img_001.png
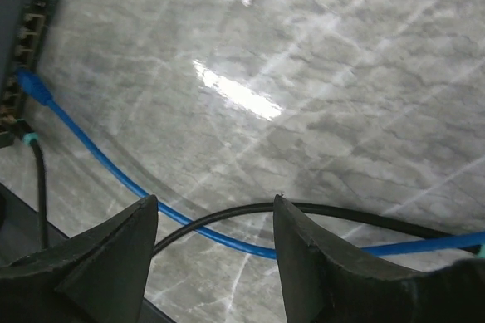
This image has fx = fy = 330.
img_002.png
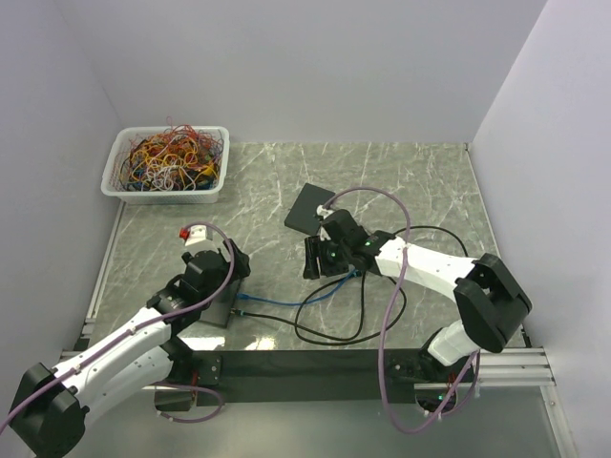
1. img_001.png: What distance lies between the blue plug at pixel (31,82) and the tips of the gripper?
7.4 in
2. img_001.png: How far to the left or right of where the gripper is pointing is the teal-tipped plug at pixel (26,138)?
Left by 6.3 in
